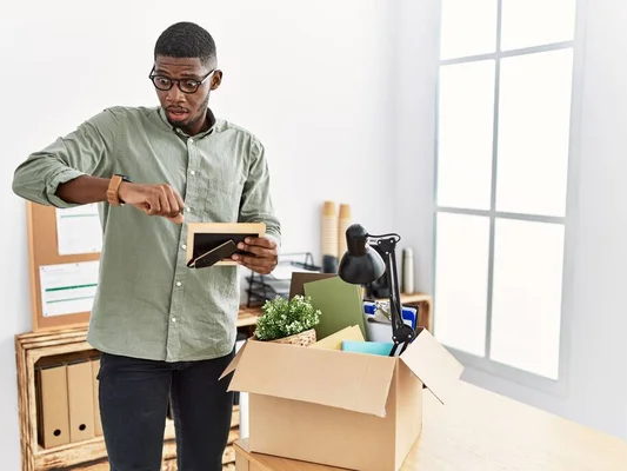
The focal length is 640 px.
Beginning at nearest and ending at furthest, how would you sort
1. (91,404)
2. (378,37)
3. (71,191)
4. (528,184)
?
(71,191), (91,404), (528,184), (378,37)

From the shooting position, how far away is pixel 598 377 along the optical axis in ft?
8.95

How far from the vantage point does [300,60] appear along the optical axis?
3.27 meters

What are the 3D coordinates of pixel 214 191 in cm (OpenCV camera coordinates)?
(-27, -12, 172)

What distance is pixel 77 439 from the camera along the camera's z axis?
256 cm

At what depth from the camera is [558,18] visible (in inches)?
112

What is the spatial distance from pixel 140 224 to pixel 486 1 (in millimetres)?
2332

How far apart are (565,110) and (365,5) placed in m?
1.28

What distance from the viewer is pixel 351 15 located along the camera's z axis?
135 inches

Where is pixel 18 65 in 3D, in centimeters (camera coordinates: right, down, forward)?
(-116, -67, 253)

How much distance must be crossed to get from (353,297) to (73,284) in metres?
1.52

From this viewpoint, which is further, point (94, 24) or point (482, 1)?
point (482, 1)

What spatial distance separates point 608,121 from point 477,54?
87cm

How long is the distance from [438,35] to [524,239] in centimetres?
121

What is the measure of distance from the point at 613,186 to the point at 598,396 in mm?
906

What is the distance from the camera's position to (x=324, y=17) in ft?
10.9

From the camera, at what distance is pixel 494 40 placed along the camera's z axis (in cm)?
315

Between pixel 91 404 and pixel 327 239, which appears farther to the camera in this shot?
pixel 327 239

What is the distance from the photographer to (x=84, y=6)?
265 cm

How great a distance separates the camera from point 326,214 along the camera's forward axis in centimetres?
335

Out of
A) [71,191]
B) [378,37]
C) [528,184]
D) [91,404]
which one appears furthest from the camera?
[378,37]

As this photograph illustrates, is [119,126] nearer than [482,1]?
Yes

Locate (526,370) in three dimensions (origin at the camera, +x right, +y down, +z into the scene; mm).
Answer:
(1039, 657, 3082)
